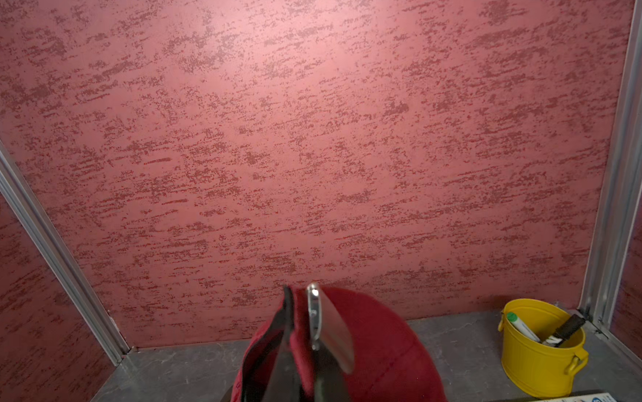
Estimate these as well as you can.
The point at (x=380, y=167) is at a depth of 47.3 cm.
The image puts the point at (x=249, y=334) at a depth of 66.3 cm.
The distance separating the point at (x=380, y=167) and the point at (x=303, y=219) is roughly 18.5 cm.
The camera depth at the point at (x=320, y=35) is 39.7 cm.
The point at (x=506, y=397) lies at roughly 43.9 cm from the camera.
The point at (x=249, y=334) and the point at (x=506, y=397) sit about 56.0 cm from each other.
